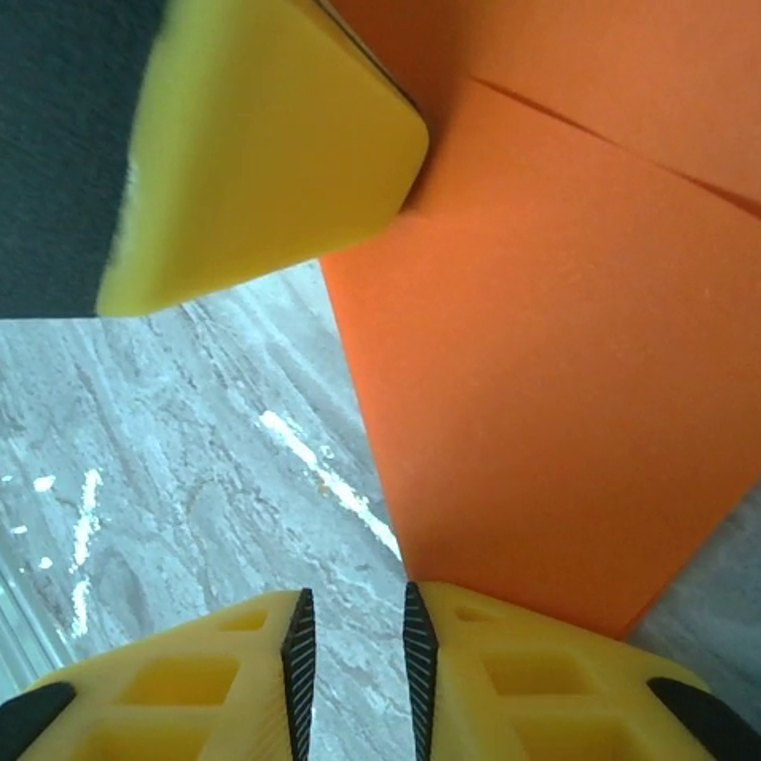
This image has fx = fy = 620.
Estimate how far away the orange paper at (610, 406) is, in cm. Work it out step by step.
Physical size ≈ 5.2 cm
Edge pixels: (389, 232), (735, 504)
Size in the image = √((735 - 389)² + (504 - 232)²) = 440 px
Distance from the camera = focal length · physical size / size in the image = 620 · 5.2 / 440 = 7.3 cm
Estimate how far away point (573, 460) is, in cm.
7.4
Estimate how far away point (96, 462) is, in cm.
17.8
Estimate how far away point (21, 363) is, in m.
0.202
